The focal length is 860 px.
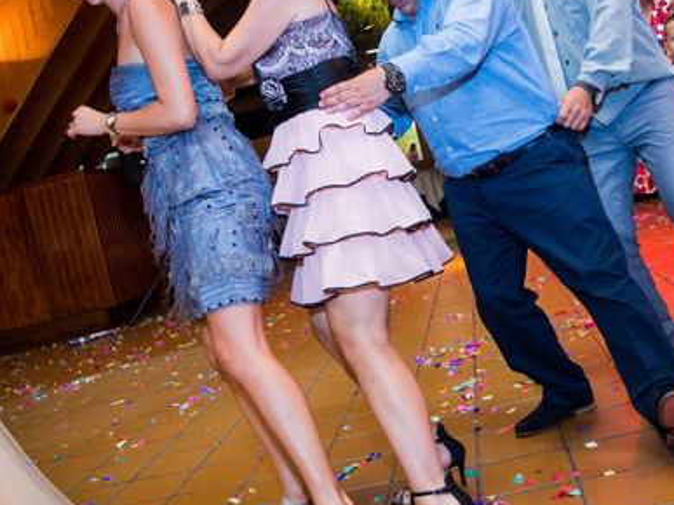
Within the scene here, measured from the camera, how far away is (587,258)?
2.23m

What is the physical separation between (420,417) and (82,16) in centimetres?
880

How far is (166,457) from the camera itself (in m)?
3.59

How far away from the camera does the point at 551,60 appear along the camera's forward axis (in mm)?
2713

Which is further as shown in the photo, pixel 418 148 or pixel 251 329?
pixel 418 148

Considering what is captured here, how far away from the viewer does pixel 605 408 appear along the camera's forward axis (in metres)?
2.74

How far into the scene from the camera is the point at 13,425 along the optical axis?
5.17m

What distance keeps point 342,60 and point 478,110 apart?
43cm

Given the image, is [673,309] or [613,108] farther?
[673,309]

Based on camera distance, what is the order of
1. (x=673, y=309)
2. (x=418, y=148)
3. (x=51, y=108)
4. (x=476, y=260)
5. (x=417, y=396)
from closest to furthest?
1. (x=417, y=396)
2. (x=476, y=260)
3. (x=673, y=309)
4. (x=51, y=108)
5. (x=418, y=148)

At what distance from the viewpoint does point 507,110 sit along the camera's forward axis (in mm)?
2247

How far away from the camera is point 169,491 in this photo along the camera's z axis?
3.11 meters

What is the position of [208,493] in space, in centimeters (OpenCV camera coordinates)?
(-43, 80, 298)

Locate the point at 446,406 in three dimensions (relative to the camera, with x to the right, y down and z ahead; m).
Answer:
(0.41, 0.57, 3.23)

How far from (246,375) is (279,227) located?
44 centimetres

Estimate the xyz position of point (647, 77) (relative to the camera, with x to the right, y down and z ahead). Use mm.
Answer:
(923, -521, 2488)

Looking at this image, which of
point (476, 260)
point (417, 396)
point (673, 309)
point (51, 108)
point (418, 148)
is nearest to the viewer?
point (417, 396)

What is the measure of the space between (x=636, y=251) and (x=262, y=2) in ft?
4.89

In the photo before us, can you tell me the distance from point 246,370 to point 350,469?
87 centimetres

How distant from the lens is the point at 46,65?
377 inches

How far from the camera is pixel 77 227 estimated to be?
29.8 ft

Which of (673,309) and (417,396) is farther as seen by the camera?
(673,309)

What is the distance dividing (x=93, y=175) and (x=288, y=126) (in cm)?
762
